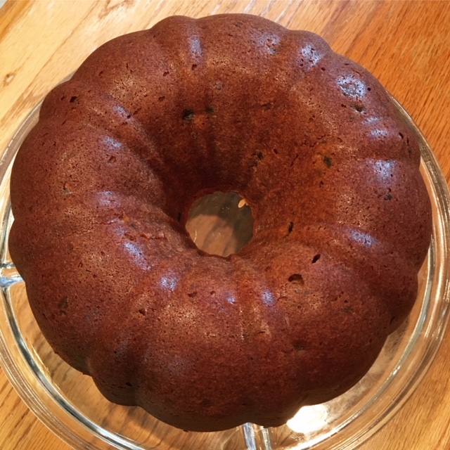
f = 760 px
Depth of the bundt cake at [185, 155] from the viewer, in inches?
Estimated at 19 inches.
Distance of the spot at pixel [358, 36] from the lens, in inches?
Looks like 23 inches.
what is distance of the spot at pixel [204, 276] to the camera
In inches, please.
It's 17 inches away.
The spot at pixel [237, 340] — depth, in inches?
Maybe 17 inches.
Depth to the spot at pixel [81, 213], please. In inches, please.
Maybe 17 inches.
For the log: distance between the spot at pixel [81, 213] and the bundt cake at [185, 155], in inches?
Just about 3 inches.
